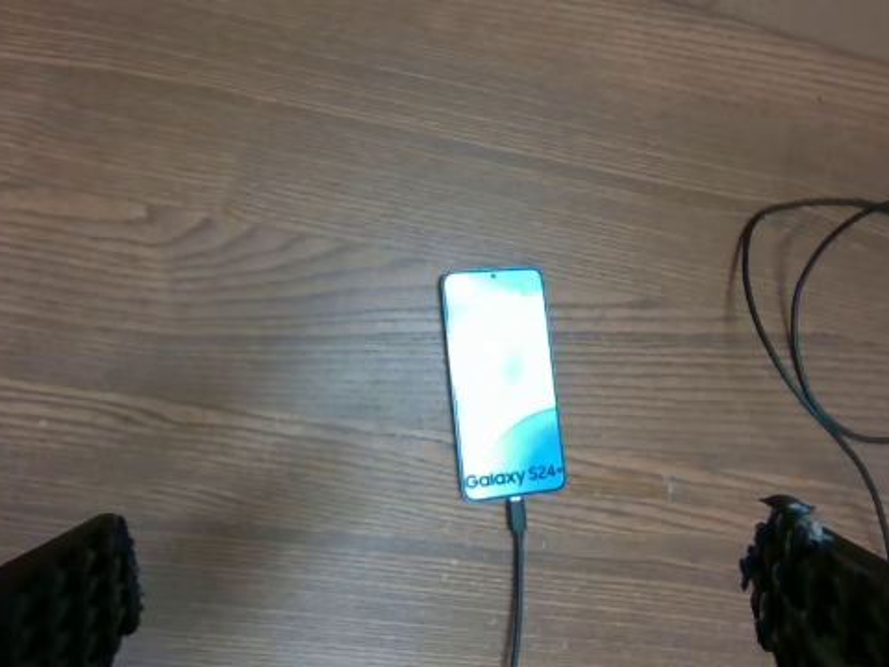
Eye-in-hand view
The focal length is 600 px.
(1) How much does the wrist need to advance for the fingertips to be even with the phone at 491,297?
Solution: ~12.6 inches.
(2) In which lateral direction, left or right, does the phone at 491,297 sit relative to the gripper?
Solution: Right.
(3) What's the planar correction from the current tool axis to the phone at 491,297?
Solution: 1.8 inches right and 3.5 inches down.
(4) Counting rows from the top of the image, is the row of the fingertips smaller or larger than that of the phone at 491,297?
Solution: Larger.
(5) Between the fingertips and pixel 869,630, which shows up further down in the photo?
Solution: Pixel 869,630.
